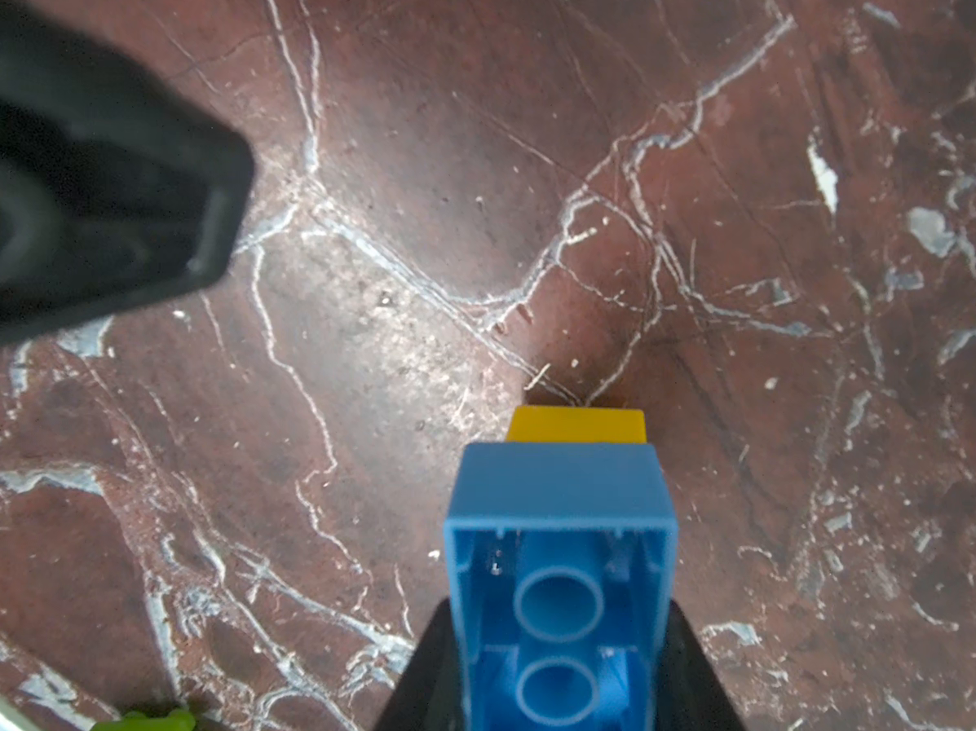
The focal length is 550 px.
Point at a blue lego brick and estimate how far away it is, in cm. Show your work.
Position in the image: (559, 530)
Edge pixels: (456, 625), (664, 625)
Apparent size = 664 − 456 = 208 px
Actual size ≈ 3.0 cm
Distance from the camera = focal length × actual size / apparent size = 550 × 3.0 / 208 = 7.9 cm
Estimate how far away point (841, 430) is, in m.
0.141
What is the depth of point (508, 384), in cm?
14.1
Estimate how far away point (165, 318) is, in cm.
14.0
